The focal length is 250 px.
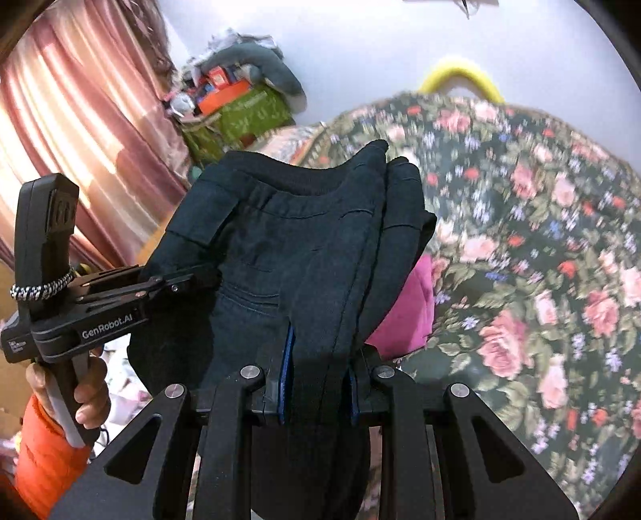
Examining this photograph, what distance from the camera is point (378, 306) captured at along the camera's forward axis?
0.089m

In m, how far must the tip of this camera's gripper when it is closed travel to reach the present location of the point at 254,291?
0.059

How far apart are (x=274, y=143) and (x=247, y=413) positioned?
0.813 m

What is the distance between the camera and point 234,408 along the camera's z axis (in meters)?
0.059

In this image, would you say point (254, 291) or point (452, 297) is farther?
point (452, 297)

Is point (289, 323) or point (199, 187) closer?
point (289, 323)

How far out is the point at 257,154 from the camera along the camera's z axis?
20.0 centimetres

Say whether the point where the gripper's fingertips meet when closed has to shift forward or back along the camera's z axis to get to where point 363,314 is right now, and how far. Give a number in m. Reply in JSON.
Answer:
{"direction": "back", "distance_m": 0.042}

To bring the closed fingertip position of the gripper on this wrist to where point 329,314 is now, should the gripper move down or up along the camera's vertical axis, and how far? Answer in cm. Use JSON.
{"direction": "up", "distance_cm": 1.9}

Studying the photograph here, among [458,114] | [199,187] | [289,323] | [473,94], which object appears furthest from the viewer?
[473,94]

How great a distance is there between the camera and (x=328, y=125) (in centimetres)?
47.9

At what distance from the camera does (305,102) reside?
1.237 m

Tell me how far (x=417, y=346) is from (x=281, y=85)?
141.4cm

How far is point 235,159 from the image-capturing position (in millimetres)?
195

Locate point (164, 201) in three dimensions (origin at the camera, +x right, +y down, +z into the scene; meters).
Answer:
(-0.904, -0.390, 1.270)

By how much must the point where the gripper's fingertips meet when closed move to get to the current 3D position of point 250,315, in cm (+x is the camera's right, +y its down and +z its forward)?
(-4.4, -0.2, 3.3)

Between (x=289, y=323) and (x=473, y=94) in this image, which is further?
(x=473, y=94)

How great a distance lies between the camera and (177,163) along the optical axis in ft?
4.280

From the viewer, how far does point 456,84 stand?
2.376ft

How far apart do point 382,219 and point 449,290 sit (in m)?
0.149

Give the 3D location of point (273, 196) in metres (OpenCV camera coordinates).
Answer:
(-0.031, -0.053, 0.182)

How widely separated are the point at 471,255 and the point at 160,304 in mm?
310

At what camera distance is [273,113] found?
1.204 m

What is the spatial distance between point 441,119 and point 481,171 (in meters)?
0.122

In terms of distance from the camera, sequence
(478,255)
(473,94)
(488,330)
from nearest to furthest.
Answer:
(488,330)
(478,255)
(473,94)

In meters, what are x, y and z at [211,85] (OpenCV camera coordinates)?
(-0.557, -0.988, 0.997)

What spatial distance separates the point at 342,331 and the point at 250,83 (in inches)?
55.86
